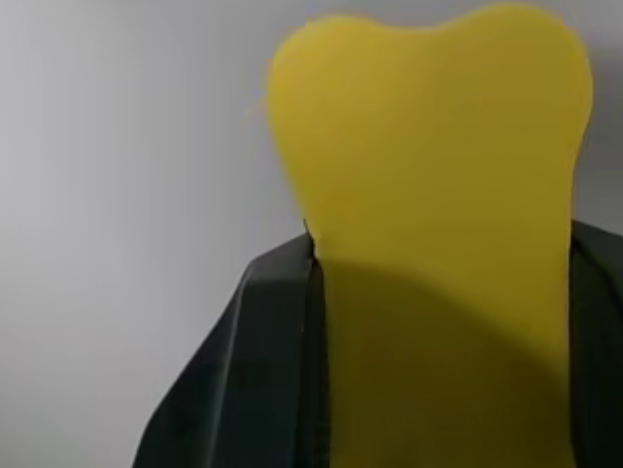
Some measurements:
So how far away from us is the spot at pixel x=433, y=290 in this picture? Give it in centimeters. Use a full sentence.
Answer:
From the viewpoint of this photo, the spot at pixel x=433, y=290 is 8.2 centimeters away.
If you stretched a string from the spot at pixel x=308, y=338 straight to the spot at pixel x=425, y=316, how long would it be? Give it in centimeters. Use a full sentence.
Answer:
The distance of the spot at pixel x=308, y=338 from the spot at pixel x=425, y=316 is about 1.4 centimeters.
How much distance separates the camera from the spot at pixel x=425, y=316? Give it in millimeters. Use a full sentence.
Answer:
The distance between the lens and the spot at pixel x=425, y=316 is 82 millimeters.
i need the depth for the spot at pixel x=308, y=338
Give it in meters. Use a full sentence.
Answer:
From the lens, the spot at pixel x=308, y=338 is about 0.075 meters away.
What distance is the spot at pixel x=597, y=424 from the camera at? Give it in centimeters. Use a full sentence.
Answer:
The z-distance from the camera to the spot at pixel x=597, y=424 is 7.5 centimeters.
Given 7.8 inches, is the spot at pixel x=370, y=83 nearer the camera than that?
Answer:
Yes.
